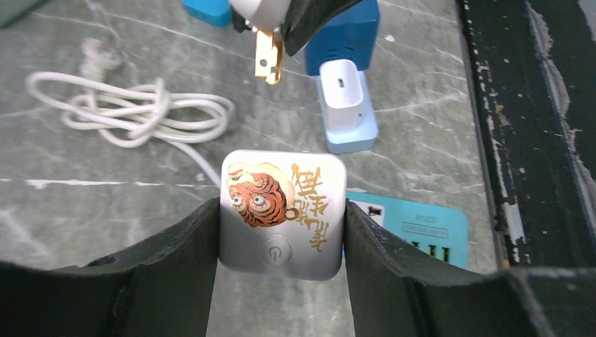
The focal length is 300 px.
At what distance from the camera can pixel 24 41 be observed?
0.36m

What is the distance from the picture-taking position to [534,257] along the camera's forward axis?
239 millimetres

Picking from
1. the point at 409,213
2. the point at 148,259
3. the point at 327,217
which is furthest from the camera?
the point at 409,213

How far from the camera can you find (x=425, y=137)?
0.28 meters

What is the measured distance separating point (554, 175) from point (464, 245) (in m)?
0.12

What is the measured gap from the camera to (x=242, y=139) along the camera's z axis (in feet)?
0.97

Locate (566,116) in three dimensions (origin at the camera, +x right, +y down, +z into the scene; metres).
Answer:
(0.245, -0.049, 0.273)

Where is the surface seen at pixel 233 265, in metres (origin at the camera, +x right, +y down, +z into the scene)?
(-0.028, 0.042, 0.134)

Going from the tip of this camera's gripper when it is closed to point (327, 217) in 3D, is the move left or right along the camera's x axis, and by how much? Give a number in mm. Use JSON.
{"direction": "right", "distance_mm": 19}

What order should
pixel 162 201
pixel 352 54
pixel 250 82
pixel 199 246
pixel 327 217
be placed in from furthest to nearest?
pixel 250 82
pixel 162 201
pixel 352 54
pixel 327 217
pixel 199 246

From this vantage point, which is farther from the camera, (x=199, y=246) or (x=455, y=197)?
(x=455, y=197)

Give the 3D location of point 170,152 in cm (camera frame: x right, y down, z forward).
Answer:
(-12.4, -1.8, 29.7)

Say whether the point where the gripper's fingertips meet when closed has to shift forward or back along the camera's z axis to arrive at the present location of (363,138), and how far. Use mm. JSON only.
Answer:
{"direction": "forward", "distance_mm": 109}

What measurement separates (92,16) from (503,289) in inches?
18.98

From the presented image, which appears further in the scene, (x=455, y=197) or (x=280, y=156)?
(x=455, y=197)

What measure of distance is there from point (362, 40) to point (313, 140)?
0.317ft

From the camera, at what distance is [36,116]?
0.33 metres

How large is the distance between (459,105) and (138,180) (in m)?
0.32

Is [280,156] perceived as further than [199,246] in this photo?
Yes

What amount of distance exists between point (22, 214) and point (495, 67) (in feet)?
1.58

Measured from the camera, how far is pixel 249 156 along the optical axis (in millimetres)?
129

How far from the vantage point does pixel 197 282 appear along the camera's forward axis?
0.327 feet

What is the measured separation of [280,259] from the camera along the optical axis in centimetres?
13.0

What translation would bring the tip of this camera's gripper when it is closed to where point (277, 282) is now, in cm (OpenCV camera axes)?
(-1.0, 7.4, 9.8)

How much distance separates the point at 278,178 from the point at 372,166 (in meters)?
0.17

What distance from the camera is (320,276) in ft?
0.43

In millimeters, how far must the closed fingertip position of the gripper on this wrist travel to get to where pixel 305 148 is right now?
144
